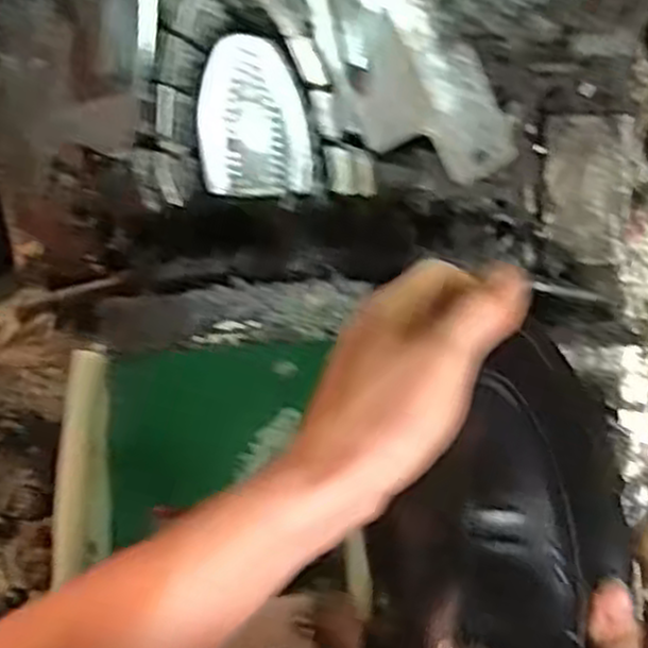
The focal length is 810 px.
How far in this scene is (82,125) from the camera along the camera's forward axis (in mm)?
598

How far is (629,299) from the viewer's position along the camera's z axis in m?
1.021

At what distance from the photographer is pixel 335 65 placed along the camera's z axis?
22.48 inches

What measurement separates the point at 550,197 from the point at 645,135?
0.152 m

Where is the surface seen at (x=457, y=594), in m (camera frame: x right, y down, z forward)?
(0.057, 0.117, 0.333)

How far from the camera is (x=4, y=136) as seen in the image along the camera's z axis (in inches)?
23.15

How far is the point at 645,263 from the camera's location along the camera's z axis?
1.006 m

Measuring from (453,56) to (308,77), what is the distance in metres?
0.099

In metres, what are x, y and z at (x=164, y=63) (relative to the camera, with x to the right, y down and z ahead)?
(-0.094, -0.159, 0.597)

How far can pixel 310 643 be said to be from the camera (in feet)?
1.472

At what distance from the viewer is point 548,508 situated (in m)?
0.346

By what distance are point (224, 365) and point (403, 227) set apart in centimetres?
35.5

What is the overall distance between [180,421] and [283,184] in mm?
226

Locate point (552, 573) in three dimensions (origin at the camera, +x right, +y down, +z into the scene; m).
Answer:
(0.103, 0.111, 0.339)

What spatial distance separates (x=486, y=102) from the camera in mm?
555

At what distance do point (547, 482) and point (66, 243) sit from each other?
848mm

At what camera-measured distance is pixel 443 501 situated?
0.354 metres
